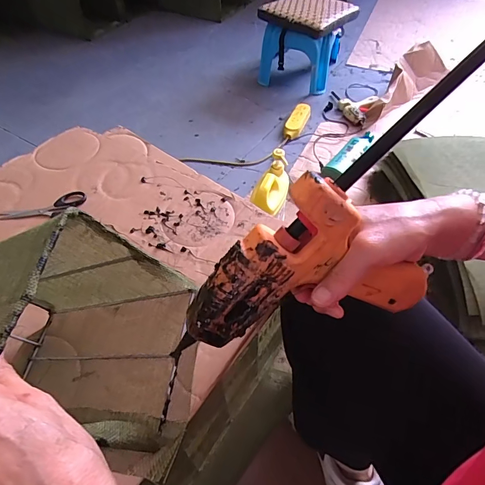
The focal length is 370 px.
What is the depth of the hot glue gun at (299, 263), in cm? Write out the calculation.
Opposite edges: (336, 187), (171, 355)
Actual size ≈ 18.6 cm
Size in the image = √((336 - 171)² + (355 - 187)²) = 235 px
Distance = focal length × actual size / size in the image = 370 × 18.6 / 235 = 29.3 cm
